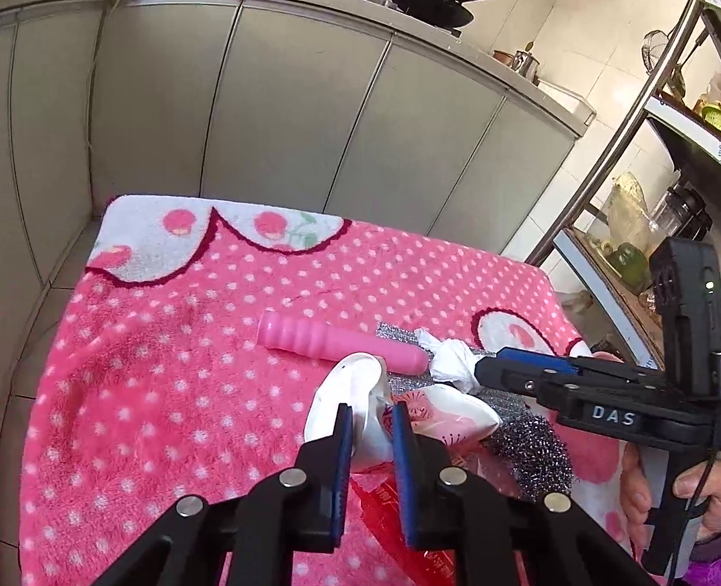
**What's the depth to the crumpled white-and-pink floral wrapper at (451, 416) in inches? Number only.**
5.9

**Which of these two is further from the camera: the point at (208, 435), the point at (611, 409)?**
point at (208, 435)

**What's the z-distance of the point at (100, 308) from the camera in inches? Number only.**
6.8

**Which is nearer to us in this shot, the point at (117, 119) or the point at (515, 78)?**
point at (117, 119)

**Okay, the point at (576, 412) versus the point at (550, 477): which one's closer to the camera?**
point at (576, 412)

